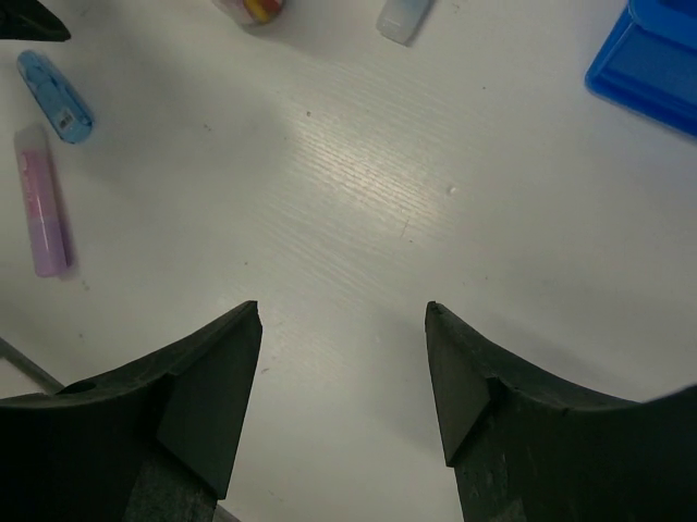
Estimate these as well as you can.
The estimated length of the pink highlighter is 12.2cm.
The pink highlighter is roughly 2.3cm across.
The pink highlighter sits 33.0cm from the camera.
